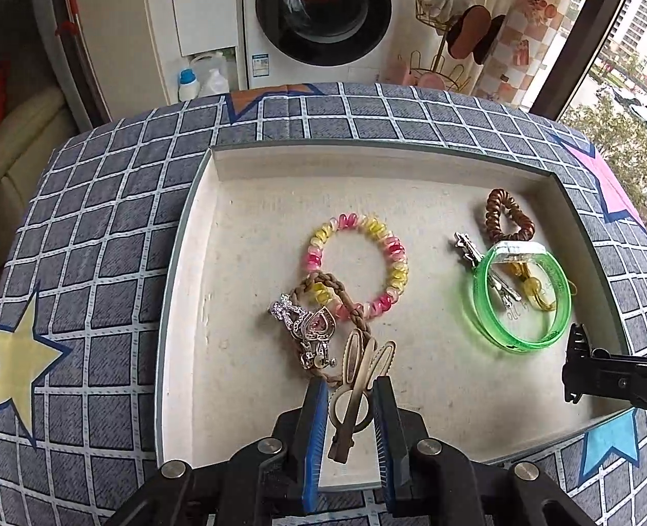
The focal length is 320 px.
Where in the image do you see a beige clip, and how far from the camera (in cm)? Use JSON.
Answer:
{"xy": [355, 390], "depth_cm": 12.4}

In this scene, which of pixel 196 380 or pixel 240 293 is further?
pixel 240 293

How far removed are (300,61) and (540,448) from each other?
1295 mm

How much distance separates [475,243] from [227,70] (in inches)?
51.22

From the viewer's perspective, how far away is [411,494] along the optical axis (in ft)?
0.179

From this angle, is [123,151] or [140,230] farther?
[123,151]

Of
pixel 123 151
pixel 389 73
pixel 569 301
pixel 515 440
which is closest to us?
pixel 515 440

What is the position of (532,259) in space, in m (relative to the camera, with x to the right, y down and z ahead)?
(0.144, -0.007, 0.185)

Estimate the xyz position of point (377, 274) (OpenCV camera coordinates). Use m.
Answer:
(0.033, 0.007, 0.192)

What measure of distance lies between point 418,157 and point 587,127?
15.756ft

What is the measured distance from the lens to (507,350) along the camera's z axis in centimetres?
16.8

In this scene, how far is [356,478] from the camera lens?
5.21 inches

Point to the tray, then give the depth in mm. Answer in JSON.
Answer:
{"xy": [467, 407], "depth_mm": 151}

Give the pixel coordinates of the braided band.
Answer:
(350, 305)

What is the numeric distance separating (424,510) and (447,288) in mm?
152

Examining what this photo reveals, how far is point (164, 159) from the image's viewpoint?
0.254 metres

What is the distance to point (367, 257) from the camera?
0.198 meters

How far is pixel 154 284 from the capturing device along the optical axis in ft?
0.624

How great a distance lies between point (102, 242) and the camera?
8.17 inches

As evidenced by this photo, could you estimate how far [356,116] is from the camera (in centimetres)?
28.9
